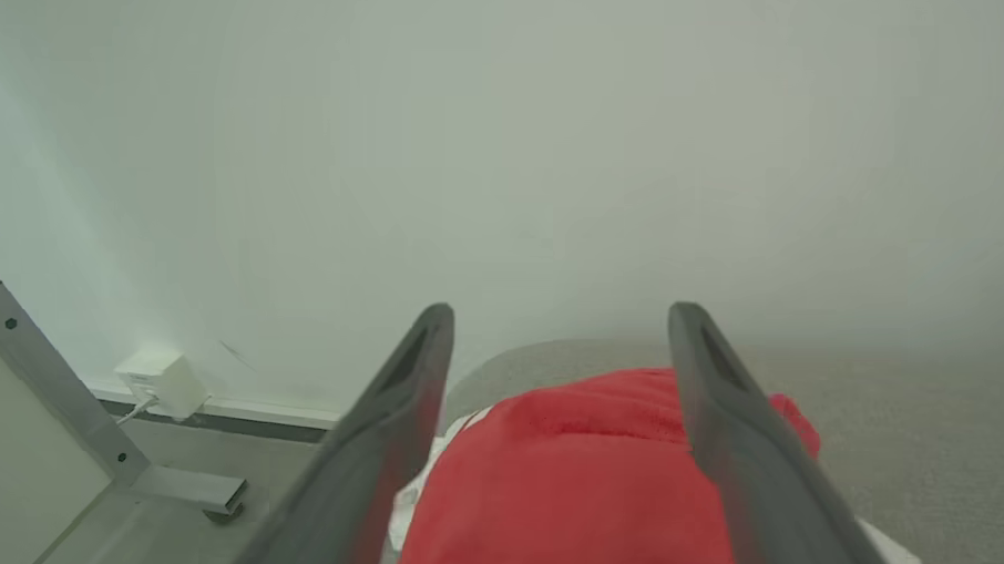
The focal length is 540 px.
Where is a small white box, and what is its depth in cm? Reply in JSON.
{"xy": [156, 372], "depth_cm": 74.4}
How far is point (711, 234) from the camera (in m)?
0.475
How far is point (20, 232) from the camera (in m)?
0.700
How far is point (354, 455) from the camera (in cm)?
7.2
